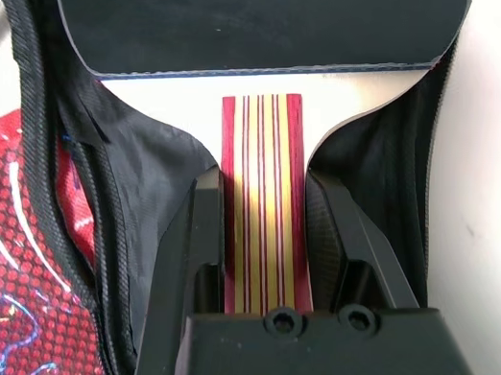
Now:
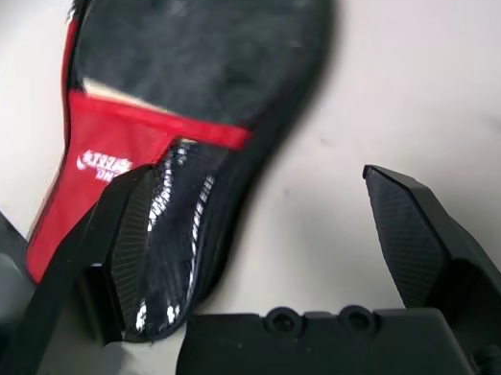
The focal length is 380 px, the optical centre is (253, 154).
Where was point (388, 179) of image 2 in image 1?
on the gripper
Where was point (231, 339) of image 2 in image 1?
on the gripper
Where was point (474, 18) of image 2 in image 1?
out of view
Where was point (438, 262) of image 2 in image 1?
on the gripper
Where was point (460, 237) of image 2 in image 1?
on the gripper
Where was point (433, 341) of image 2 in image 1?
on the gripper
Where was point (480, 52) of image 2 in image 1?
out of view
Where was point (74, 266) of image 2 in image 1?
on the gripper
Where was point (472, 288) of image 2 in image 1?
on the gripper
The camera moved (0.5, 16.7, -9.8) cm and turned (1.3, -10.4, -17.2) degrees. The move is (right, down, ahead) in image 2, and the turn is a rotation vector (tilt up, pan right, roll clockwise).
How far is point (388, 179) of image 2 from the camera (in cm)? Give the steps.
In image 1: it moves with the camera, so can't triangulate
Depth by eye ≈ 11.5 cm
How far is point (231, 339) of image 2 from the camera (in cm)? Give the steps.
In image 1: it moves with the camera, so can't triangulate
Depth by eye ≈ 6.2 cm
